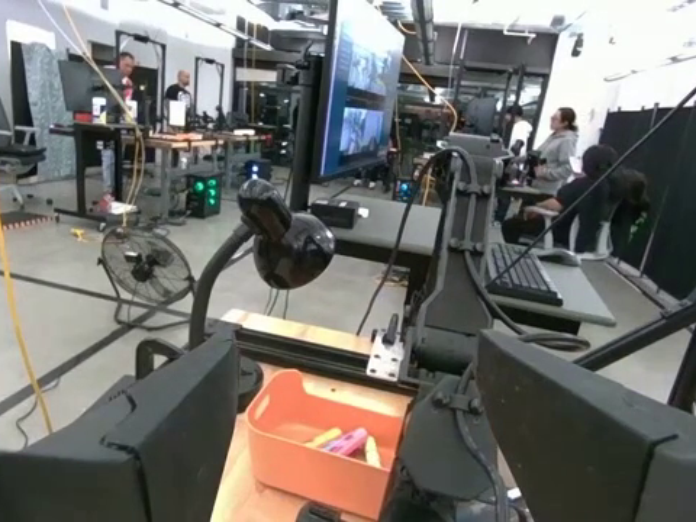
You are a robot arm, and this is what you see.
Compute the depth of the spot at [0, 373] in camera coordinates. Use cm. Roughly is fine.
Roughly 207 cm.

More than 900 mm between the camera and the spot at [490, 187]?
Nope.

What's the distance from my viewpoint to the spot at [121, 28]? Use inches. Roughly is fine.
Roughly 216 in.

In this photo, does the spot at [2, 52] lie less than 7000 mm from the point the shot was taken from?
Yep.

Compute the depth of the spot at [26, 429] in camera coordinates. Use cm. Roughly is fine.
Roughly 175 cm.

